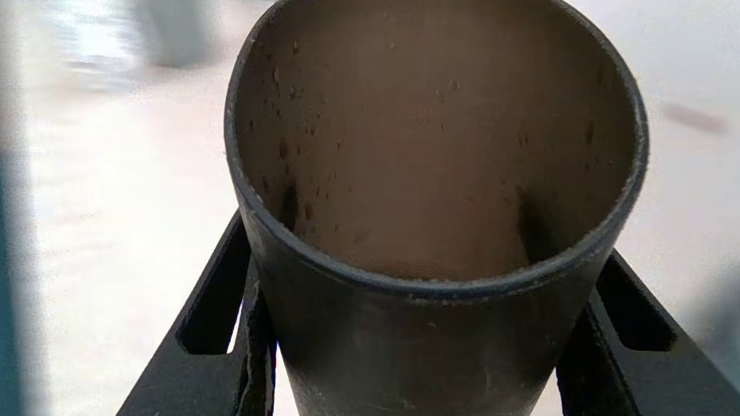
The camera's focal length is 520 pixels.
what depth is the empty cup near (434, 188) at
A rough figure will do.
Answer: ~15 centimeters
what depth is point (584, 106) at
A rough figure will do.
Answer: ~10 centimeters
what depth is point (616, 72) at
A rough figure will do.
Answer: ~9 centimeters
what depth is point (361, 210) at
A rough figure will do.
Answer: ~15 centimeters
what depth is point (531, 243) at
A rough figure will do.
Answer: ~13 centimeters
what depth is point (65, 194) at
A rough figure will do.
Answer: ~38 centimeters
